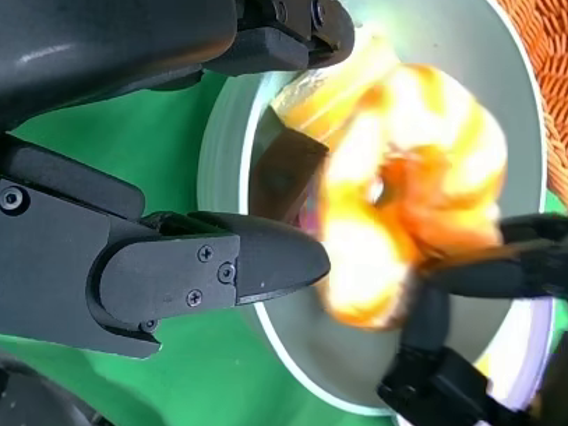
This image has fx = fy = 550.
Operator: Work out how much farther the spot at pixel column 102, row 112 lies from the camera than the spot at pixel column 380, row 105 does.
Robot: 34 millimetres
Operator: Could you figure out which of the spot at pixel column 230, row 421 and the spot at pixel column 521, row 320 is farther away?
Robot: the spot at pixel column 521, row 320
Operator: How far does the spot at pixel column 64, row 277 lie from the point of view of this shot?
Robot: 98 millimetres
